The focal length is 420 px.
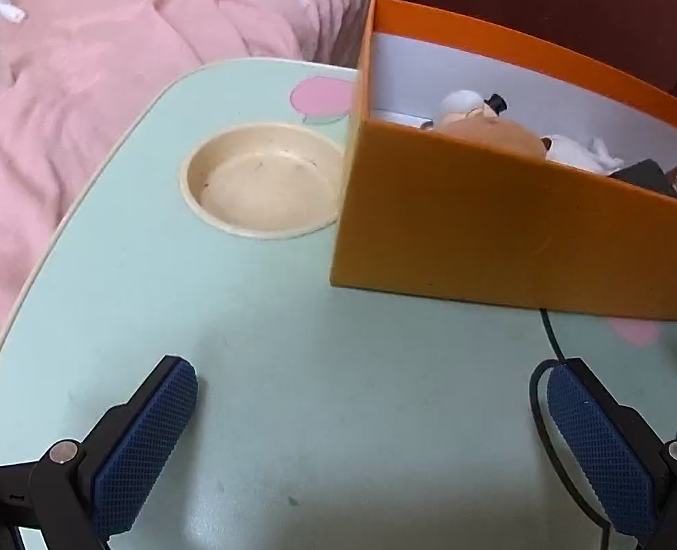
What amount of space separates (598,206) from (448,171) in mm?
49

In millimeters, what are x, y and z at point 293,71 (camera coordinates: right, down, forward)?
(-31, -130, 249)

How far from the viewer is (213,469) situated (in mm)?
104

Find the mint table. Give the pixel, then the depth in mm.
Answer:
[305, 501], 103 mm

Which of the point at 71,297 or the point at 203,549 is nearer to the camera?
the point at 203,549

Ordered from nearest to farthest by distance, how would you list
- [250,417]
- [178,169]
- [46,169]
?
[250,417], [178,169], [46,169]

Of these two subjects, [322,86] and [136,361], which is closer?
[136,361]

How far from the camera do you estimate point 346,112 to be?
0.736ft

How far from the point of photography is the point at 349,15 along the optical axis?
562mm

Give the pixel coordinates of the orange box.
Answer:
(537, 235)

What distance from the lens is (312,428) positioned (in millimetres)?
116

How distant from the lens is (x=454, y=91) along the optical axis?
0.205m

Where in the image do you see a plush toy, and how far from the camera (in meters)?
[486, 123], 0.145 meters

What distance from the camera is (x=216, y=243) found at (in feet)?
0.502

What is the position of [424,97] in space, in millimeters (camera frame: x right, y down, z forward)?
(46, -96, 211)

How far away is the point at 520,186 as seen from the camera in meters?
0.105

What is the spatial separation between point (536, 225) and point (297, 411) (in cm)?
9.0

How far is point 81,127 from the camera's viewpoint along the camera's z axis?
0.854ft

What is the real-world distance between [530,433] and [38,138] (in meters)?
0.345

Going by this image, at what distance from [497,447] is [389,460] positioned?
0.035 metres
